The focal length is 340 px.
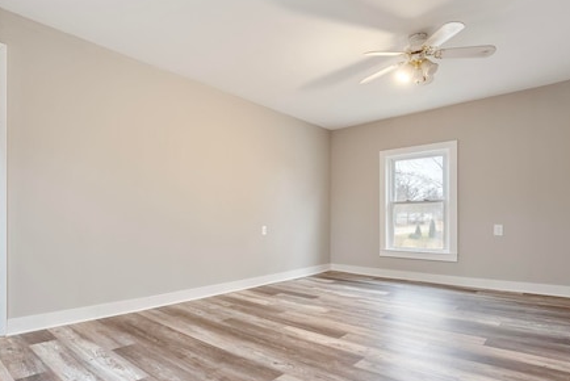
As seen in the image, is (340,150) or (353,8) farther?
(340,150)

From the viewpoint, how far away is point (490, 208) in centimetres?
472

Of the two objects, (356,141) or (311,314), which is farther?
(356,141)

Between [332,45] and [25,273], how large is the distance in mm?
3252

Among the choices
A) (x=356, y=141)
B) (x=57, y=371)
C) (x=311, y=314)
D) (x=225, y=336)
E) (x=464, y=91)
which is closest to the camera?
(x=57, y=371)

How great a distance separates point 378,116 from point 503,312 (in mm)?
3129

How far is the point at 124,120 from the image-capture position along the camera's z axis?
10.3 feet

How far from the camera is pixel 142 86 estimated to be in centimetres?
332

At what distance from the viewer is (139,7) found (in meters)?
2.53

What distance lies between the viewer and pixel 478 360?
2246 mm

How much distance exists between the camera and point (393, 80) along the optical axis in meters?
4.03

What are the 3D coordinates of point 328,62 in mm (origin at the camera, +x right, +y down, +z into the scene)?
(407, -1259, 3566)

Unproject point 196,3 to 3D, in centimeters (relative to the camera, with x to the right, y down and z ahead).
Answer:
(-67, -136, 253)

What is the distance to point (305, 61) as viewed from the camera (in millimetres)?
3512

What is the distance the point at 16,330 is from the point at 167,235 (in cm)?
153

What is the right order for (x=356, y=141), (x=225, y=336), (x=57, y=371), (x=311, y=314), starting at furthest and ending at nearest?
(x=356, y=141)
(x=311, y=314)
(x=225, y=336)
(x=57, y=371)

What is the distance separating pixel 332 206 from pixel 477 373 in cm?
410

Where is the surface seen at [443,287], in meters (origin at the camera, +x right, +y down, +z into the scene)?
(2.05, 1.30, 4.65)

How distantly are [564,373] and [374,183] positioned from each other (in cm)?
373

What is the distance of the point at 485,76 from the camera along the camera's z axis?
13.5ft

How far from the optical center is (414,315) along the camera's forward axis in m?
3.20

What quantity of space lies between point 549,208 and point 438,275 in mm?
1486

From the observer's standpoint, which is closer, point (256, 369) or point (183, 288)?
point (256, 369)
